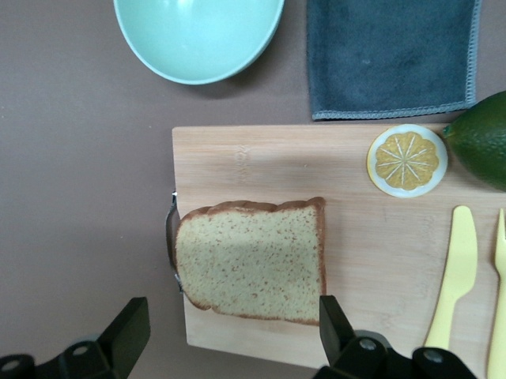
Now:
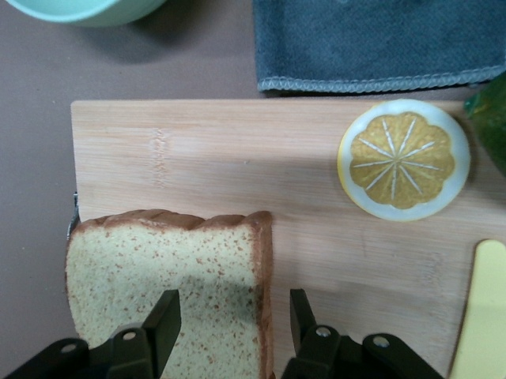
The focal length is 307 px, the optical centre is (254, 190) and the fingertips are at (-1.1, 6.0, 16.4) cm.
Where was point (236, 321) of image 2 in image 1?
[304, 269]
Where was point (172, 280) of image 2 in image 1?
[259, 246]
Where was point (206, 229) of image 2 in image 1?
[284, 210]
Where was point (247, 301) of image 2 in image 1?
[312, 255]
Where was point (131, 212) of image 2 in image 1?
[223, 203]
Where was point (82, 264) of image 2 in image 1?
[189, 241]
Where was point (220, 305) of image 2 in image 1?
[294, 259]
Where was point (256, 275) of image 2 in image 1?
[318, 237]
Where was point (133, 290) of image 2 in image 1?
[229, 256]
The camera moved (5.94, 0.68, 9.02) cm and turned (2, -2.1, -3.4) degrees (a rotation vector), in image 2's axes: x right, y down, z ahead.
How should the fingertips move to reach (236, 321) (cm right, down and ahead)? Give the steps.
Same point in image 1: (304, 269)
Lens distortion: small
Corrected for the turn = (304, 269) rotated by (-2, 2.1, 3.4) degrees = (311, 284)
Parallax in x = 311 − 236 = 75 px
Pixels from centre = 311 − 254 = 57 px
Depth = (focal length × move right − pixels from centre × move ahead) / parallax = (307 × 5.94 − 57 × 9.02) / 75 = (1823.58 − 514.14) / 75 = 1309.44 / 75 = 17.5 cm
Right of the camera = (x − centre x) × depth / focal length = (236 − 254) × 17.5 / 307 = -1.0 cm
Down from the camera = (y − centre y) × depth / focal length = (321 − 190) × 17.5 / 307 = 7.5 cm
From the fingertips = (right, down, depth) − fingertips = (-1.0, 7.5, 17.5) − (-1.1, 6.0, 16.4) = (0.1, 1.5, 1.1) cm
If I closed now, would that point be between the fingertips? maybe
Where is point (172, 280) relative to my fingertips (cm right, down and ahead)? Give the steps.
Same point in image 1: (259, 246)
Lens distortion: small
Corrected for the turn = (259, 246) rotated by (-2, 2.1, 3.4) degrees = (267, 258)
Parallax in x = 267 − 172 = 95 px
Pixels from centre = 267 − 254 = 13 px
Depth = (focal length × move right − pixels from centre × move ahead) / parallax = (307 × 5.94 − 13 × 9.02) / 95 = (1823.58 − 117.26) / 95 = 1706.32 / 95 = 18.0 cm
Right of the camera = (x − centre x) × depth / focal length = (172 − 254) × 18.0 / 307 = -4.8 cm
Down from the camera = (y − centre y) × depth / focal length = (280 − 190) × 18.0 / 307 = 5.3 cm
From the fingertips = (right, down, depth) − fingertips = (-4.8, 5.3, 18.0) − (-1.1, 6.0, 16.4) = (-3.7, -0.7, 1.6) cm
If I closed now, would that point be between the fingertips? no
